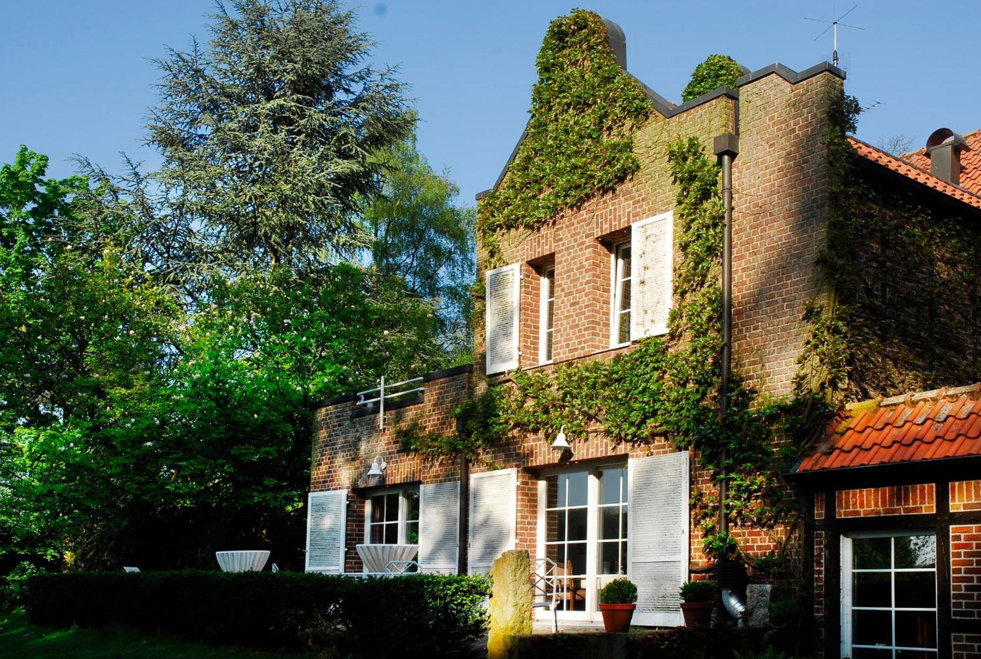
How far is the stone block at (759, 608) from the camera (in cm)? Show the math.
Edges: (759, 584), (758, 627)
Real size ≈ 40.1 cm
Apparent size = √((759 - 758)² + (627 - 584)²) = 43 px
Focal length ≈ 1090 px
Distance = focal length · real size / apparent size = 1090 · 40.1 / 43 = 1016.5 cm
